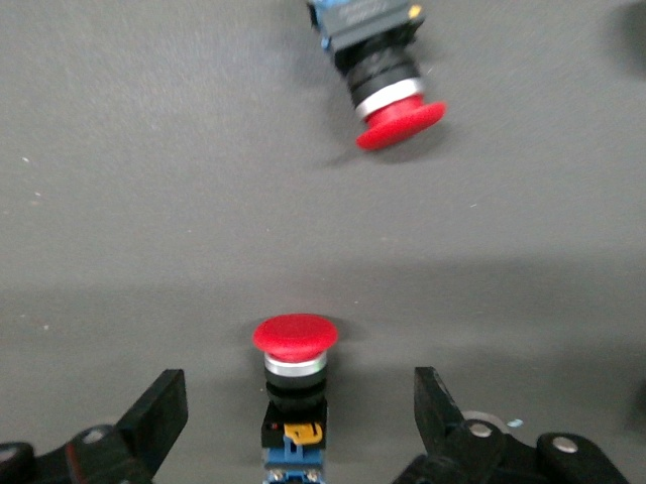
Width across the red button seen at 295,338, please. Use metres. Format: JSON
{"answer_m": 0.039}
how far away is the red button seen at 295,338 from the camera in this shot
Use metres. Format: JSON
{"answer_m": 0.175}
